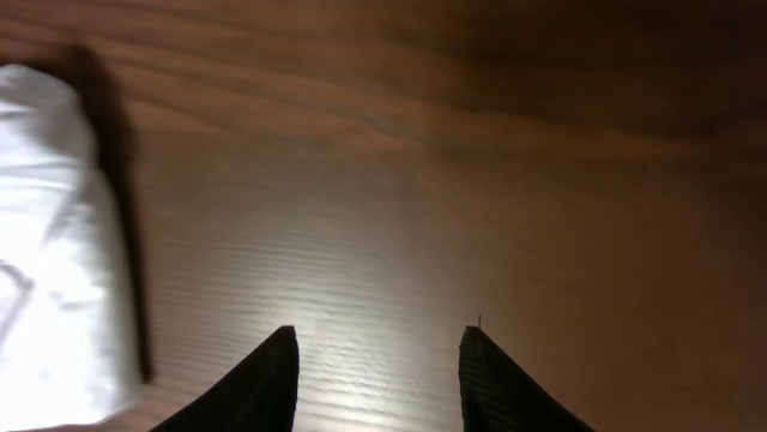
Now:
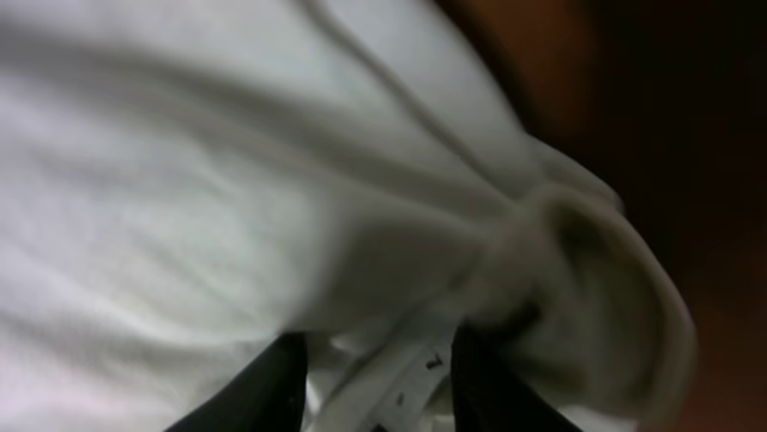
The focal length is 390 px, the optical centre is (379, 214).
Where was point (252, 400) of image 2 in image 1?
on the gripper
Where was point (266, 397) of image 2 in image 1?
on the gripper
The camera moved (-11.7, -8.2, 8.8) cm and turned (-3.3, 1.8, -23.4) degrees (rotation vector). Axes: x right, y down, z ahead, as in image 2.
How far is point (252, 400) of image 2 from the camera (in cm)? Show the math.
Match in image 1: it moves with the camera, so can't triangulate
Depth by eye ≈ 6.0 cm
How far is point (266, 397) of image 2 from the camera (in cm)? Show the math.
Match in image 1: it moves with the camera, so can't triangulate
Depth by eye ≈ 6.4 cm
